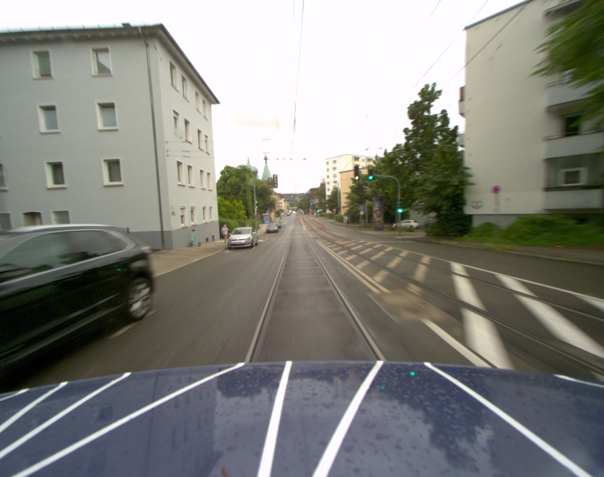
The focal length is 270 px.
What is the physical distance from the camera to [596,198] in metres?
14.1

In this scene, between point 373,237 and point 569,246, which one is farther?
point 373,237

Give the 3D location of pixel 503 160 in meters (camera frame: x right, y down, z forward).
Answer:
(12.52, -4.93, 17.32)

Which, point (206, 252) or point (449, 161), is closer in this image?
point (206, 252)

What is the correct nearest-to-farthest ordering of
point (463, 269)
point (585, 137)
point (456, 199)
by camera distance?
point (463, 269) < point (585, 137) < point (456, 199)

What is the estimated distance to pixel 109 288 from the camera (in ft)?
12.7

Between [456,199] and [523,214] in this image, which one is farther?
[456,199]

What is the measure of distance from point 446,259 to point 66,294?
11.6m

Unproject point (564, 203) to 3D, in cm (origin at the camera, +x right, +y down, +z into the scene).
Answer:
(1377, -189, 1487)

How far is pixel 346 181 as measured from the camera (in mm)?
67680

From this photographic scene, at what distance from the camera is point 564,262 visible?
376 inches

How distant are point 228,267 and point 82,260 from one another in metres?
7.04

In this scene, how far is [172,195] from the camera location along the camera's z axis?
1624 centimetres

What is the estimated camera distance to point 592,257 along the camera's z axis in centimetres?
994

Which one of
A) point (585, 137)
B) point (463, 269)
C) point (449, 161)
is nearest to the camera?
point (463, 269)

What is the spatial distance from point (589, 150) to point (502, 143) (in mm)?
3983

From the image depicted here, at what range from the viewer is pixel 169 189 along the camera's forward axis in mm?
15945

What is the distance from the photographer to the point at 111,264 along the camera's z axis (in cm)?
408

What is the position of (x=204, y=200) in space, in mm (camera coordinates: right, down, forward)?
(-8299, -3197, 22045)

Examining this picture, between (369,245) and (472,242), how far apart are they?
5919mm

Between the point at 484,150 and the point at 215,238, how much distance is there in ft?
72.1

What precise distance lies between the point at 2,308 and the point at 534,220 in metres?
18.9

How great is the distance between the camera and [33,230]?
16304 mm
